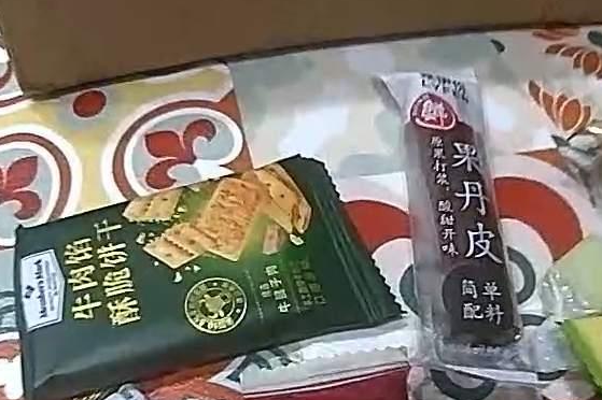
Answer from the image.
Q1. Suppose someone pokes the dark fruit-leather bar so it slides right in the picture; does it go away from the centre or toward the centre of the frame?
A1. away from the centre

Q2. Would 'it's to the left of the green biscuit packet at (193,277)' be a correct hint for locating the dark fruit-leather bar in this photo?
A2. no

Q3. Would you need to add to the green biscuit packet at (193,277)'s x-coordinate to reach the centre's x?
A3. yes

